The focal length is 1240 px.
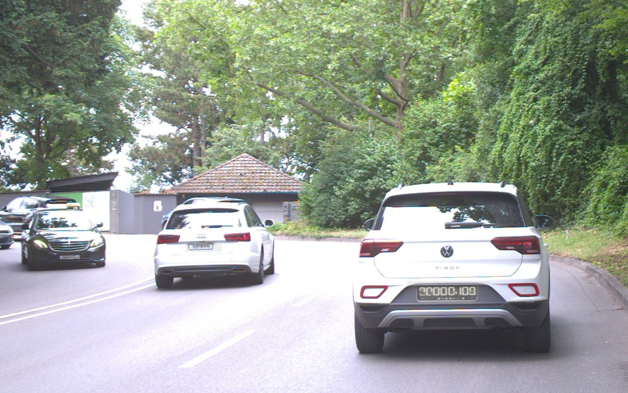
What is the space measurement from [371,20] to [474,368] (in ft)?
108

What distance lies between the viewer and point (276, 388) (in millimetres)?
9505

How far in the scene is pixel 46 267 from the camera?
3050 centimetres

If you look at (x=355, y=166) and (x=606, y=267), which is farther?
(x=355, y=166)

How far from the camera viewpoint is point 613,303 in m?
15.8

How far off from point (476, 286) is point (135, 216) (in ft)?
161

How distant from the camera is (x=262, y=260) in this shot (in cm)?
2059

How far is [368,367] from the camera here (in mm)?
10617

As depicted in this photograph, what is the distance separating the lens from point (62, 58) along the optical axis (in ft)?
107

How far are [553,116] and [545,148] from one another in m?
0.80

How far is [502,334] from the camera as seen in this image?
10174mm

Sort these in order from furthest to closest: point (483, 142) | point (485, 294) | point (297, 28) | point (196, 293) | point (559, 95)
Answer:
point (297, 28) > point (483, 142) > point (559, 95) > point (196, 293) > point (485, 294)

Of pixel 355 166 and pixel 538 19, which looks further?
pixel 355 166

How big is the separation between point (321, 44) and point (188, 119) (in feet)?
98.5

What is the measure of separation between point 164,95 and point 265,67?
3203 cm

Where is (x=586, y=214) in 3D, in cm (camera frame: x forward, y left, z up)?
(2923, -642, -43)

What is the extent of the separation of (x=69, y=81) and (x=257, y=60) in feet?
48.8

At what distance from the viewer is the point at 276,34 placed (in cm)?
4126

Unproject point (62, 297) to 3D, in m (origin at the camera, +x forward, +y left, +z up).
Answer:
(20.15, 4.07, -1.63)

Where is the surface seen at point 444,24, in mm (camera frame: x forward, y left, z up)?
(44401, -4672, 6092)

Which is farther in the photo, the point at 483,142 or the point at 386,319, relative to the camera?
the point at 483,142

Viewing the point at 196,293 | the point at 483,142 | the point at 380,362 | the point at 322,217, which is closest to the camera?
the point at 380,362

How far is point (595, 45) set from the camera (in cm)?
2921
